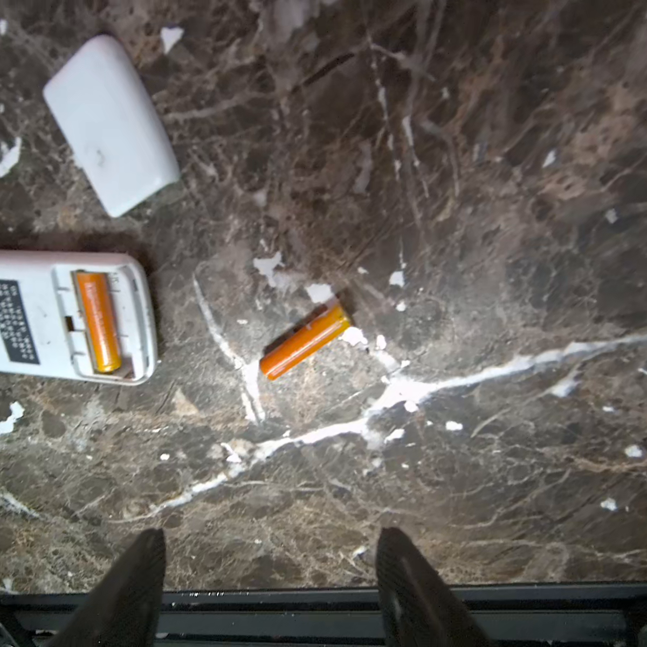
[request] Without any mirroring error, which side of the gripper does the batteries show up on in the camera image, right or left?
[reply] left
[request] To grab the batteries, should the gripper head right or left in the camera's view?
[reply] left
